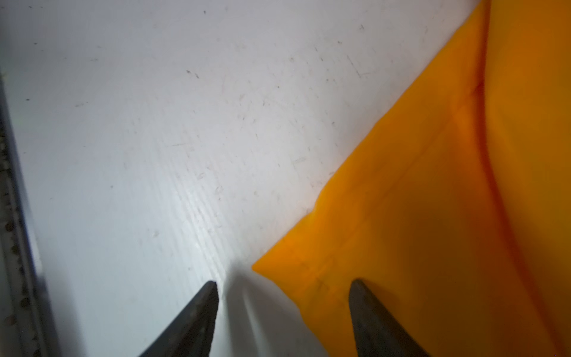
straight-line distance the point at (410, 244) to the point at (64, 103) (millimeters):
220
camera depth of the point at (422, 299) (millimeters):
99
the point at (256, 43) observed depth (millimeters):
130
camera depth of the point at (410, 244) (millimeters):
103
